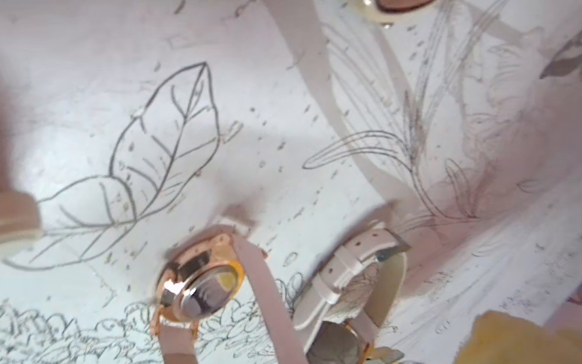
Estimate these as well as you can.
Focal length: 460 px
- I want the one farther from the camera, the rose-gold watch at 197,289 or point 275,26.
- the rose-gold watch at 197,289
